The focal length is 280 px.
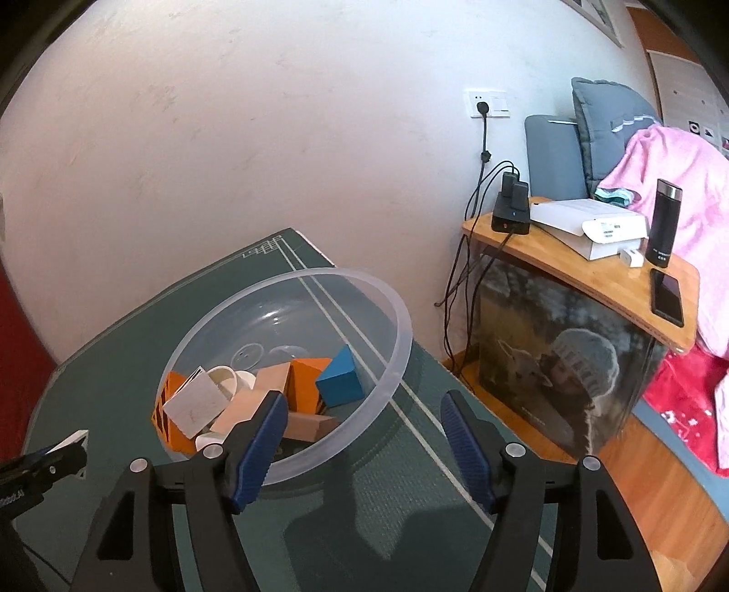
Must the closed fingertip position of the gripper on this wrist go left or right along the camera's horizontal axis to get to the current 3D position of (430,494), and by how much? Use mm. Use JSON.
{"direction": "right", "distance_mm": 34}

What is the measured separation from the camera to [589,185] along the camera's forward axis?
647 mm

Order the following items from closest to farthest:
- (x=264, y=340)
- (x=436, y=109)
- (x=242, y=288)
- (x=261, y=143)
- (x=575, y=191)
1. (x=264, y=340)
2. (x=242, y=288)
3. (x=261, y=143)
4. (x=436, y=109)
5. (x=575, y=191)

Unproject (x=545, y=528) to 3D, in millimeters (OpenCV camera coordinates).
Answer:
(95, 110, 95)

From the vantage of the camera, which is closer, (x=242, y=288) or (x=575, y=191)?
(x=242, y=288)

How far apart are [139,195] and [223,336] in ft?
1.414

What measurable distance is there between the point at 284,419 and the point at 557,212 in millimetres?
635

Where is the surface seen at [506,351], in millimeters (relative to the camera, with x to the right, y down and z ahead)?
(404, 90, 738)

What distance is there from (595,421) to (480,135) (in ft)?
2.672

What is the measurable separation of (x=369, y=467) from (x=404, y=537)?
1.92 inches

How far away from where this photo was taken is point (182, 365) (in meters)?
0.225

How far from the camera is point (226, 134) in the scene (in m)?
0.413

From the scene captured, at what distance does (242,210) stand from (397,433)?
1.725 ft

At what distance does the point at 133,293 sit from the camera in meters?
0.472

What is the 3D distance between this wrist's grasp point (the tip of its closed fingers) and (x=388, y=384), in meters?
0.029

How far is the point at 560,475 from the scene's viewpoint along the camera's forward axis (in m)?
0.061

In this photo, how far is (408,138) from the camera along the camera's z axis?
552mm

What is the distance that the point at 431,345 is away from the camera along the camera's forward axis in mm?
896

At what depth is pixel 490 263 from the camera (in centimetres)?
65.2

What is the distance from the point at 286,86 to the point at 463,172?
0.490 metres

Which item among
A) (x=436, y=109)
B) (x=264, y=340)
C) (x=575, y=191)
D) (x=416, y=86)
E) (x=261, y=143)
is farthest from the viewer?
(x=575, y=191)

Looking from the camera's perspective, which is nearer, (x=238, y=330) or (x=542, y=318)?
(x=238, y=330)

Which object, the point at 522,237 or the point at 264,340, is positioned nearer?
the point at 264,340

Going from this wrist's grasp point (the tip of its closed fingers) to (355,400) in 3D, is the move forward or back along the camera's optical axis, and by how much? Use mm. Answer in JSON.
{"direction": "forward", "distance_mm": 62}

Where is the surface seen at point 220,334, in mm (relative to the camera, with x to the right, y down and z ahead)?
(-153, 15, 267)

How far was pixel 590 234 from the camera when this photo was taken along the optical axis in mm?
368

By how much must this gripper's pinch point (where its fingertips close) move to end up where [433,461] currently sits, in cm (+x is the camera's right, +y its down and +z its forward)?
(3.8, 4.5, 1.6)
